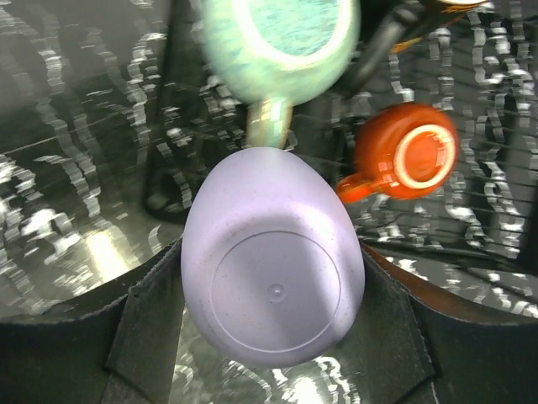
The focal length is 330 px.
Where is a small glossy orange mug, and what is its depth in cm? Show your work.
Pixel: (406, 146)
Edges: (355, 154), (457, 147)
Apparent size = sqrt((457 - 355)**2 + (154 - 147)**2) = 102 px
True size ~ 8.1 cm
Distance from the camera = focal length * true size / apparent size = 330 * 8.1 / 102 = 26.2 cm
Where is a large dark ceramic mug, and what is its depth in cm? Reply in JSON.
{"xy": [395, 24], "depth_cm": 20.2}
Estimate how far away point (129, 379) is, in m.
0.084
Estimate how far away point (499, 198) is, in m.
0.382
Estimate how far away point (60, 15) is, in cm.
26.4
